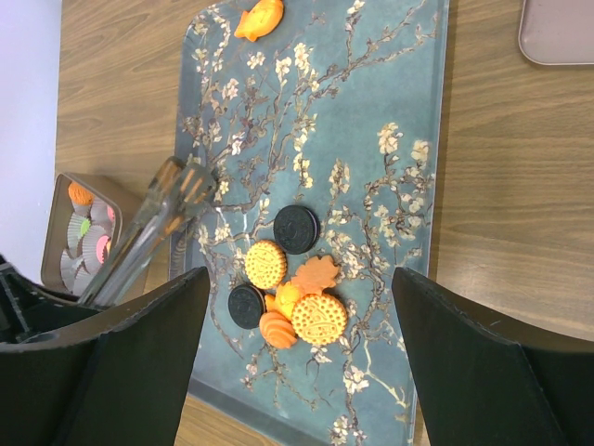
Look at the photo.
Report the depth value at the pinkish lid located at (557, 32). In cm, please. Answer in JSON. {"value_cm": 23.6}
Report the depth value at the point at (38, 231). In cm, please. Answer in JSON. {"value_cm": 70.2}
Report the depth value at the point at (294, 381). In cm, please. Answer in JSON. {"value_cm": 35.1}
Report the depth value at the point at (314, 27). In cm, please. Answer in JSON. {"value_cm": 34.0}
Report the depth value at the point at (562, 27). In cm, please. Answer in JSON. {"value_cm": 23.5}
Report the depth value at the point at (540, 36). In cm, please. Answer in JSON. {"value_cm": 24.1}
